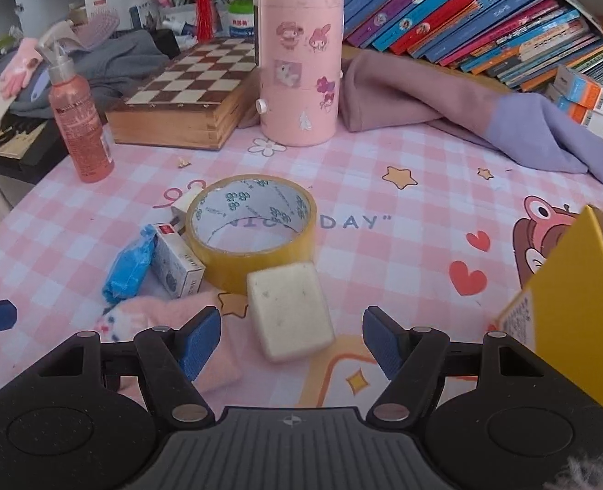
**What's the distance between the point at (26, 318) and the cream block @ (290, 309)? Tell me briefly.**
I'd say 21.6 centimeters.

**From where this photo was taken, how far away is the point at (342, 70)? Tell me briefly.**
40.6 centimeters from the camera.

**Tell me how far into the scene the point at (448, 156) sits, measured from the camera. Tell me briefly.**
Its depth is about 35.8 centimeters.

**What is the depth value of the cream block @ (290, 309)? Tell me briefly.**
I'd say 19.2 centimeters.

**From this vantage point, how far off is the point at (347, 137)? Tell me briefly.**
I'd estimate 37.2 centimeters.

